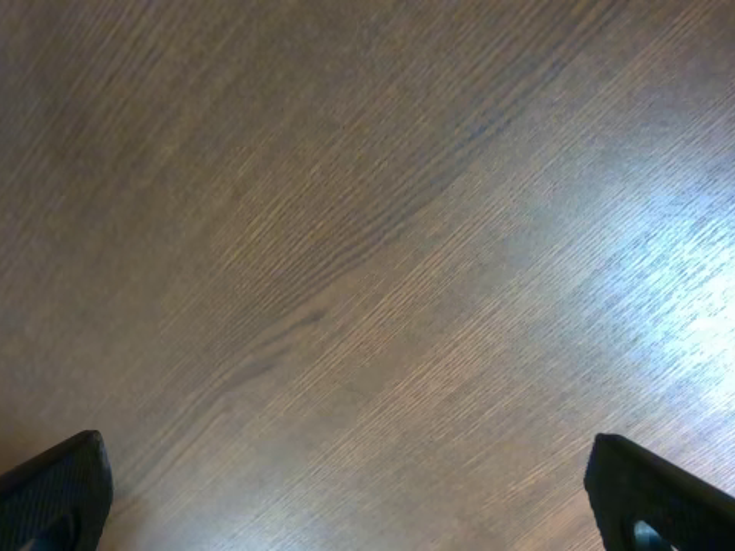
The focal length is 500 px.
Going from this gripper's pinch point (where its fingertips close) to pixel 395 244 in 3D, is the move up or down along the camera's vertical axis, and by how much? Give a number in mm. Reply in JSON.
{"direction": "up", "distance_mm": 54}

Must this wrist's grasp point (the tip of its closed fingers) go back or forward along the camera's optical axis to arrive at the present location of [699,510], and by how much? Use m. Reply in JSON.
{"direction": "back", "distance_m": 0.027}

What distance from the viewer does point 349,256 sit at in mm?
307

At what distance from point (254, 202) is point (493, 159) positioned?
14.3 centimetres

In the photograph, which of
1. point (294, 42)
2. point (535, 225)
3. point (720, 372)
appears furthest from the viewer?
point (720, 372)

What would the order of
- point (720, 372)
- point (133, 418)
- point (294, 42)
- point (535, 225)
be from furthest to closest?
point (133, 418) > point (720, 372) > point (535, 225) > point (294, 42)

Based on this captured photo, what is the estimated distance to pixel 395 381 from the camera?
0.330m

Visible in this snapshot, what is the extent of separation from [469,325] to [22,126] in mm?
301

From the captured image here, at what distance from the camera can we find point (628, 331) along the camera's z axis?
314mm

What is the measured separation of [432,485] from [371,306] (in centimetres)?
14.0

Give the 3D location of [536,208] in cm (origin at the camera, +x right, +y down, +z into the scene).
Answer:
(9.9, -3.9, 29.5)

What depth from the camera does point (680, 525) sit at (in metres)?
0.071

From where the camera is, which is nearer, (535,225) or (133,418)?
(535,225)

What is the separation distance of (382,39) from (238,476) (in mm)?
306

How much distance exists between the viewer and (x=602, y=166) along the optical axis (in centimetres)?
28.7

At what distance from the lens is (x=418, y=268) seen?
0.308m

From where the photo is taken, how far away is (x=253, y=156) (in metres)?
0.292

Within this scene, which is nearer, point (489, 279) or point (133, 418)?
point (489, 279)

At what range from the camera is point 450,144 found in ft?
0.939

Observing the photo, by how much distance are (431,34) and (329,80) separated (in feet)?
0.198

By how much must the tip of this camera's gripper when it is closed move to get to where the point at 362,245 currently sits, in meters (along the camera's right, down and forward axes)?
(0.000, -0.053, 0.210)

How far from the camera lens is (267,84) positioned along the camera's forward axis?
0.920ft

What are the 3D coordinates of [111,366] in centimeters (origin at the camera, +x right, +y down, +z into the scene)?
(-17.6, 6.3, 33.5)

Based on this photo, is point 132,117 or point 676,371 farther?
point 676,371

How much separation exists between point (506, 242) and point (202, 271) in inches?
7.44

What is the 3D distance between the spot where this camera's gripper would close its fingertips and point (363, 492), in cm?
28.7

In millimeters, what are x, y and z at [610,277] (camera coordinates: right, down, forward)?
(147, 1, 305)
